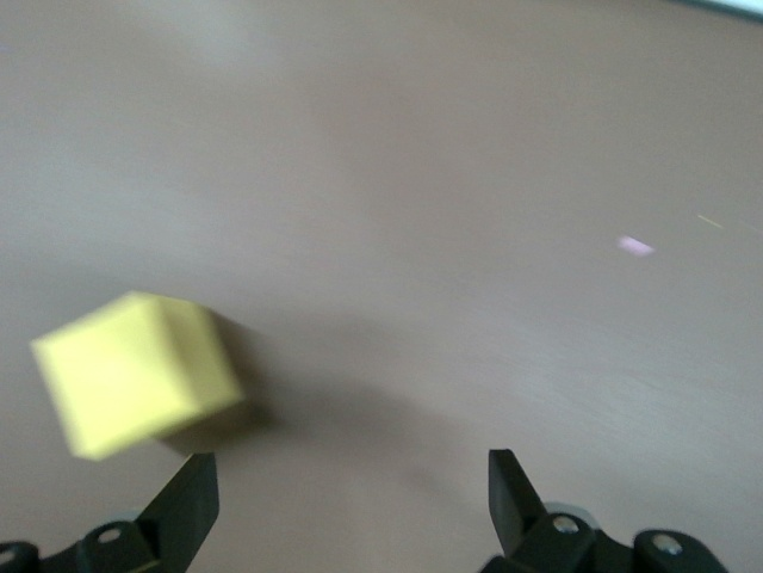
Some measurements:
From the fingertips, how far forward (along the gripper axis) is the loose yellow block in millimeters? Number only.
60

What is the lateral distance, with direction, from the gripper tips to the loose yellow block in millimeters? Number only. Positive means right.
-109

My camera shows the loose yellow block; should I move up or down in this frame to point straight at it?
up

